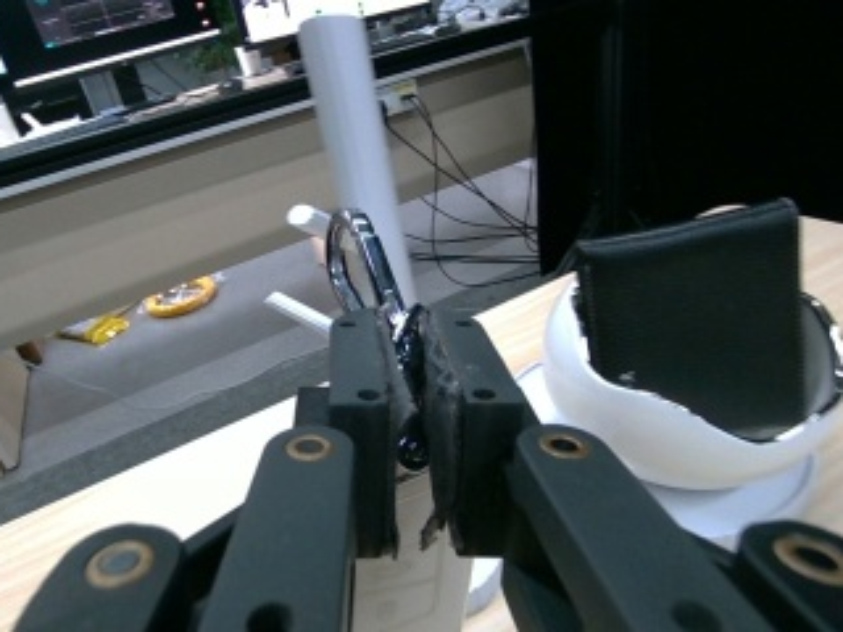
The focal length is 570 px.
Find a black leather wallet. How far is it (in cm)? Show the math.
Position in the image: (691, 285)
Endpoints: (584, 327), (800, 318)
Apparent size = √((800 - 584)² + (327 - 318)²) = 216 px
Actual size ≈ 9.7 cm
Distance = focal length × actual size / apparent size = 570 × 9.7 / 216 = 25.6 cm
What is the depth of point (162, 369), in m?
1.859
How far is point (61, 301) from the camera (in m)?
1.446
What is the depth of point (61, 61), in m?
2.034
